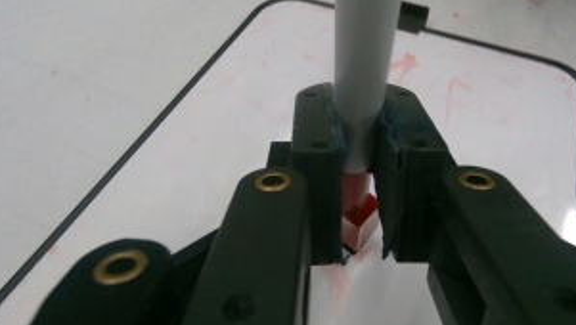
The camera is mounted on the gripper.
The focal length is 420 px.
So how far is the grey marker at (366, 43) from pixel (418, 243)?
1.6 inches
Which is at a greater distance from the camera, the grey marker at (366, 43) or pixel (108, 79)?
pixel (108, 79)
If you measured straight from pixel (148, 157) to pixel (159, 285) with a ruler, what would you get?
4.4 inches
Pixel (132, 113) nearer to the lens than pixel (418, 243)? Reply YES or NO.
NO
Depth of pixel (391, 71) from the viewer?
7.1 inches
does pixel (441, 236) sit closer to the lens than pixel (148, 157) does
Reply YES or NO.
YES
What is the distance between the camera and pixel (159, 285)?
2.3 inches
